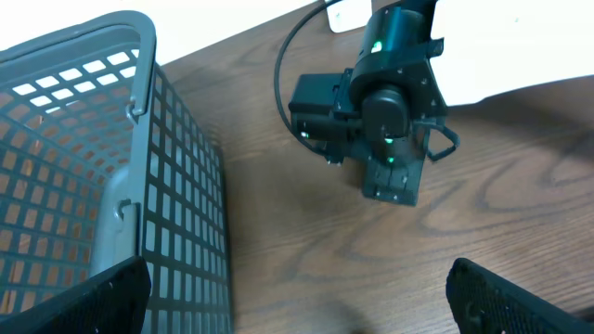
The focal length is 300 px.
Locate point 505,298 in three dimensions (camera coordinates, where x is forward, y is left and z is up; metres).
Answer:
(0.069, -0.048, -0.030)

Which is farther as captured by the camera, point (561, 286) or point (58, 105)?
point (58, 105)

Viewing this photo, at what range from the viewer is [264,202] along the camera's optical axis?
509mm

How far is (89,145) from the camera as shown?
49.7 centimetres

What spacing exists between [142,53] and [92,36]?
0.106 m

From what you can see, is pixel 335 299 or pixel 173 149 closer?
pixel 173 149

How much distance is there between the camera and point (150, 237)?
253 mm

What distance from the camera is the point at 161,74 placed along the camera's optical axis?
0.356 m

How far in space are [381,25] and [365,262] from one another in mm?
326

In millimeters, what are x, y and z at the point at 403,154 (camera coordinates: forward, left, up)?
(305, -105, 13)

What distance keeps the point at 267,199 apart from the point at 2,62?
0.386 m

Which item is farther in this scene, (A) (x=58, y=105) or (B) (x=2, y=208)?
(A) (x=58, y=105)

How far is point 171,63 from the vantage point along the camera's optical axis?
0.726 m

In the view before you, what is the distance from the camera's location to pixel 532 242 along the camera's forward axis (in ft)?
1.314

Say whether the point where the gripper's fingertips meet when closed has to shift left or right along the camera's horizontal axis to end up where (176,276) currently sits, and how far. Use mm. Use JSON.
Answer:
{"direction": "left", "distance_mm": 114}

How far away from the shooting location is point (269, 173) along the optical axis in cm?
53.2

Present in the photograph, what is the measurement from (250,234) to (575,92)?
571mm

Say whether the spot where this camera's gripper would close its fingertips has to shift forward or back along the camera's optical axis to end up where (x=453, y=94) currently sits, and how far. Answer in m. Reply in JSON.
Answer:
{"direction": "forward", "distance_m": 0.109}

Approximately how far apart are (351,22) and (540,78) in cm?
51.7

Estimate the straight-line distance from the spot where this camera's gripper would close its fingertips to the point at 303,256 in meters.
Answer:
0.376

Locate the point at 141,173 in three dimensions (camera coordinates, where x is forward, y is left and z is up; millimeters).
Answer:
(246, 130, -5)

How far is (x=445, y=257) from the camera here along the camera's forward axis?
1.361 feet

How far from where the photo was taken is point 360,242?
0.449 m

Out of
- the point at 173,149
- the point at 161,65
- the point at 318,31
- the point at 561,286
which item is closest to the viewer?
the point at 173,149

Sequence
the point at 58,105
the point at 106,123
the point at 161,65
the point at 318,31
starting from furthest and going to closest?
the point at 161,65, the point at 318,31, the point at 106,123, the point at 58,105

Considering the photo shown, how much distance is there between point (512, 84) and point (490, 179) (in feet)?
1.012

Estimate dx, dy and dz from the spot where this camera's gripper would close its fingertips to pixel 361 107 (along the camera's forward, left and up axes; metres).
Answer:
(0.139, -0.049, 0.081)
